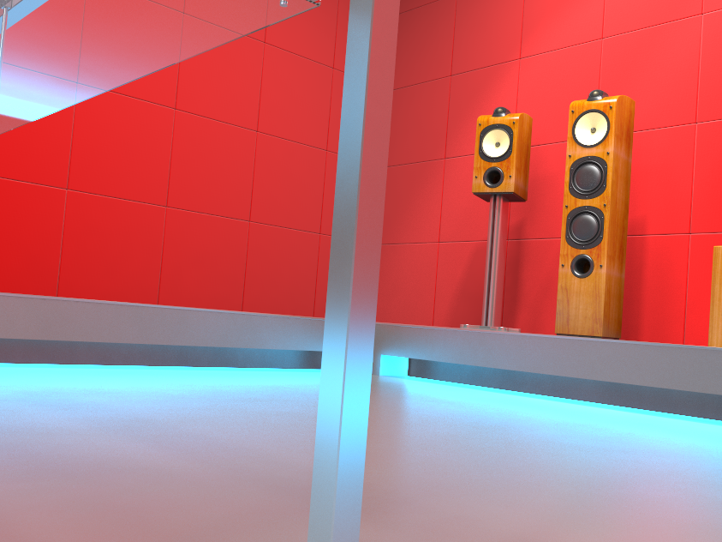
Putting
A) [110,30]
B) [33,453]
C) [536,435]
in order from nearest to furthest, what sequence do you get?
[110,30] < [33,453] < [536,435]

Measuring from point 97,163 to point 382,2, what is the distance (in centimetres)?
337

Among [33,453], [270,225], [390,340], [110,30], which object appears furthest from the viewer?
[270,225]

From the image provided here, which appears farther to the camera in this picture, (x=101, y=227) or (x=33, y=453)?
(x=101, y=227)

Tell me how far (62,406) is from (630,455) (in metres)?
1.28

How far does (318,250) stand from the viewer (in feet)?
14.8

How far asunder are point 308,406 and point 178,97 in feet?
7.58

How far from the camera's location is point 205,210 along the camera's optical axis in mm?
4004

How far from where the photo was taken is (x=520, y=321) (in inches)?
157

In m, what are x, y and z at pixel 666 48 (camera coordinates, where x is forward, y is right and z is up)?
(3.55, 1.43, 1.04)

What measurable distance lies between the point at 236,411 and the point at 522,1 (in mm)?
3191

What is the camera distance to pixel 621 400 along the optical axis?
290cm

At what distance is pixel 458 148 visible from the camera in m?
4.44

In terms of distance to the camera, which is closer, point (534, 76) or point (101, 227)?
point (101, 227)

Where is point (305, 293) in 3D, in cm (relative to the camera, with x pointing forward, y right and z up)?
(445, -33, -13)

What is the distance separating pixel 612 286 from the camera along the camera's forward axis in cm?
313

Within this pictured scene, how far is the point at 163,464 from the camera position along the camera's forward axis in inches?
46.6

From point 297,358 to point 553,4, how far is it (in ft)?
7.54

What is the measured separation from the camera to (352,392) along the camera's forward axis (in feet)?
1.61

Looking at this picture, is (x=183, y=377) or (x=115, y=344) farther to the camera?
(x=115, y=344)

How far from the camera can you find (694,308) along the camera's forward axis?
332cm

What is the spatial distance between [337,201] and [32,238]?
3.25 m

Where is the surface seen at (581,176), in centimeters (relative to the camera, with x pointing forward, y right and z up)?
(316, 92, 39)
